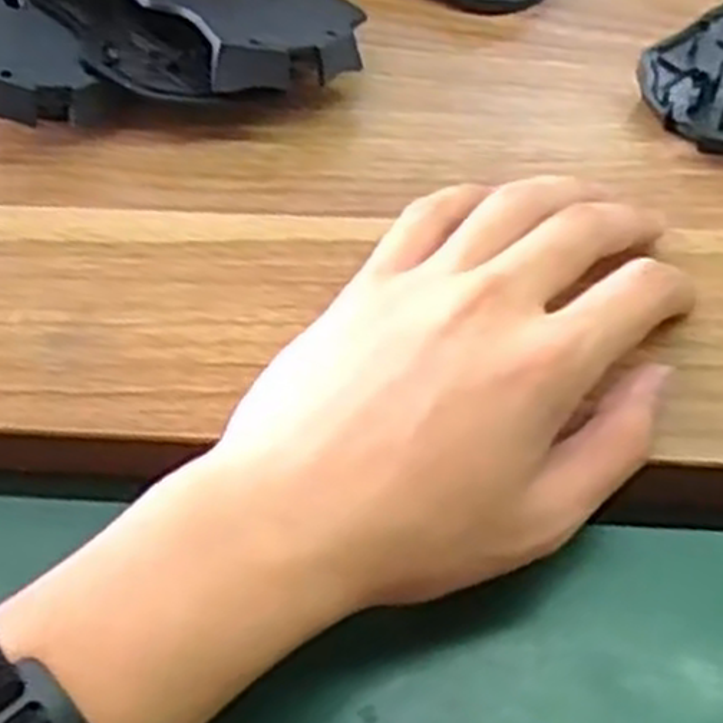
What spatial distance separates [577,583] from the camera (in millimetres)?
346

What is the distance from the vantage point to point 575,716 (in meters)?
0.318

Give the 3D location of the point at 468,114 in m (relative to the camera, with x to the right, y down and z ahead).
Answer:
(0.040, -0.094, 0.420)

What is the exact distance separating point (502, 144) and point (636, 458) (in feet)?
0.475

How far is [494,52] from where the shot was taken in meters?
0.442

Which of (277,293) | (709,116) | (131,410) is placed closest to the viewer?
(131,410)

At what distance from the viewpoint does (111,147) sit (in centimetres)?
40.6

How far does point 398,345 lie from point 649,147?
6.37 inches

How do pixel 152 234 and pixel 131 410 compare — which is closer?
pixel 131 410

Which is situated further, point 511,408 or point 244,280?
point 244,280

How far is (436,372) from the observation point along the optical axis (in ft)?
0.976

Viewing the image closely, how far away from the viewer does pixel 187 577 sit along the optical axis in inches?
10.68

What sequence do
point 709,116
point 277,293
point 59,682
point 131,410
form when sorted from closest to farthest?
point 59,682 < point 131,410 < point 277,293 < point 709,116

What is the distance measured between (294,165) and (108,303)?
0.282 ft

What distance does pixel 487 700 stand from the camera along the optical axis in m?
0.321

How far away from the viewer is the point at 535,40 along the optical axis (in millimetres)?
447

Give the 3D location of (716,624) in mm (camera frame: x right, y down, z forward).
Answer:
(104, 77, 335)

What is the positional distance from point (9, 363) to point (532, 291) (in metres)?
0.171

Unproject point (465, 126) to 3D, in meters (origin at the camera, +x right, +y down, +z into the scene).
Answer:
(0.039, -0.088, 0.416)

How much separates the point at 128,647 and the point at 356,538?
0.063m

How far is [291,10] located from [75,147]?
96mm

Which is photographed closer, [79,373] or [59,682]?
[59,682]

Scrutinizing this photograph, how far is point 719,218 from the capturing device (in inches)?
15.29
